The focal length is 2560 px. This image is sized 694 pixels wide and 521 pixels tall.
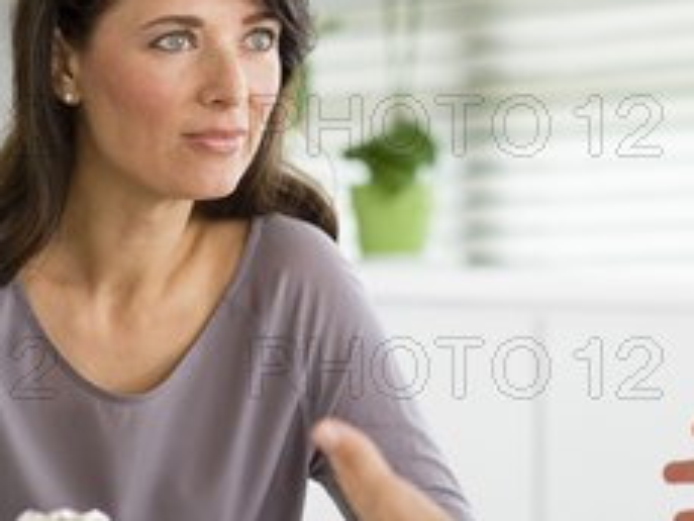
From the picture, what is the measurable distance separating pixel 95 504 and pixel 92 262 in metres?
0.22

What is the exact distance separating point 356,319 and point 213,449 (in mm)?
189

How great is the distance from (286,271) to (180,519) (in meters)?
0.24

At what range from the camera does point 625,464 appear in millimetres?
3398

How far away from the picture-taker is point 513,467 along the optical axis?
335 cm

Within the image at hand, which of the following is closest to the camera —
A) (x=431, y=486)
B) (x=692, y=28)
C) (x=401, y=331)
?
(x=431, y=486)

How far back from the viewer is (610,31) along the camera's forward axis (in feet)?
13.8

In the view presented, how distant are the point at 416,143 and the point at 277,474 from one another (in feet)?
4.55

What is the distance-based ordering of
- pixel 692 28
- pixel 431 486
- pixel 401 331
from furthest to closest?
1. pixel 692 28
2. pixel 401 331
3. pixel 431 486

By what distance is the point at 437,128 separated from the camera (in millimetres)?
4493

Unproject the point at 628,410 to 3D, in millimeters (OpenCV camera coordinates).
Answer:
(373, 199, 3386)

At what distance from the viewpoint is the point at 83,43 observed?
88.6 inches

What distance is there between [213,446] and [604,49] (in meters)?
2.17

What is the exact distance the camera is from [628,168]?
417 centimetres

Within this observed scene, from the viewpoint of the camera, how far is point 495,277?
333 centimetres

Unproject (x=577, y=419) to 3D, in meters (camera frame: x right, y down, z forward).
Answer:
(0.30, 0.21, 3.37)

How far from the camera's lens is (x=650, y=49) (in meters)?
4.11

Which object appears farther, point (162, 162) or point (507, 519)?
point (507, 519)

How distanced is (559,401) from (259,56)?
127 centimetres

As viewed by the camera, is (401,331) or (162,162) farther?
(401,331)

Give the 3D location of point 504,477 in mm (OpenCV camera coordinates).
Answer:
(205, 283, 3342)

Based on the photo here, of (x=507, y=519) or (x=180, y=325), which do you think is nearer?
(x=180, y=325)

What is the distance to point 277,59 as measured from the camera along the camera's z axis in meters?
2.23
